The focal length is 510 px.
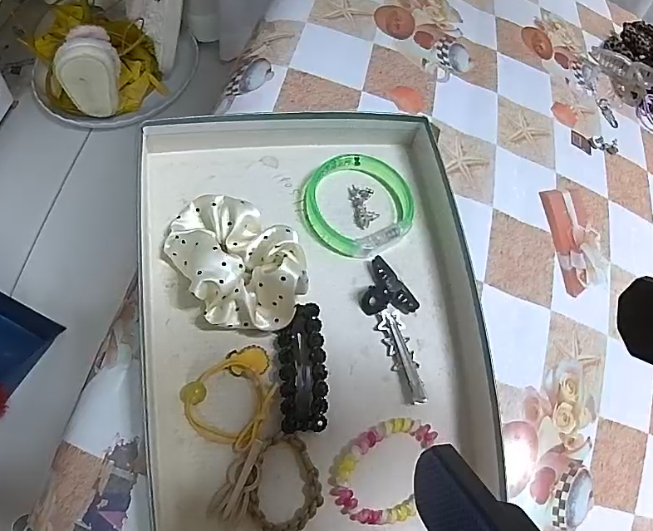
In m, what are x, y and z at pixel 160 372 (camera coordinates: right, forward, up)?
(-0.100, 0.297, -0.066)

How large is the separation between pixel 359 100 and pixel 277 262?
0.186 m

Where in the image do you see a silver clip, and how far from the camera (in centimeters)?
(401, 355), 32.7 centimeters

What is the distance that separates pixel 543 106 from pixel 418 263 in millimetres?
245

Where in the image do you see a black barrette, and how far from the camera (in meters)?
(303, 371), 0.305 meters

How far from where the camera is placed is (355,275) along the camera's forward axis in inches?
13.66

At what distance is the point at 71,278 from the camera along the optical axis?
0.877 meters

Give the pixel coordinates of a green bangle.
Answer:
(360, 218)

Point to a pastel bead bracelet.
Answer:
(347, 454)

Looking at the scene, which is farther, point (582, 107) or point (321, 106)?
point (582, 107)

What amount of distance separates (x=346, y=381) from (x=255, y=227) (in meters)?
0.112

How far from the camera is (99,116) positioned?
984mm

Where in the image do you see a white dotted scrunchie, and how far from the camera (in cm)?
(235, 263), 29.2 cm

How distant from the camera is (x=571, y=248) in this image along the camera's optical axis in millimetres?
406

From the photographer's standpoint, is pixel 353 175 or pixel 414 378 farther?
pixel 353 175

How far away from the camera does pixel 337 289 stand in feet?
1.118

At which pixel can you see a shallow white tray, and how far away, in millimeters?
(277, 147), 375 millimeters

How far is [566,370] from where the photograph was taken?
14.25 inches

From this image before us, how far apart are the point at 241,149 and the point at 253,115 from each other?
0.032 meters

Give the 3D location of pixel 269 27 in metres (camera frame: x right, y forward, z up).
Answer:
(-0.043, 0.443, 0.223)

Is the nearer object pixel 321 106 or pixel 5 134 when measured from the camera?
pixel 321 106

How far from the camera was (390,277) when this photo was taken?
1.101 feet

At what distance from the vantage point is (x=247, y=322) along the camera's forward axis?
1.010ft
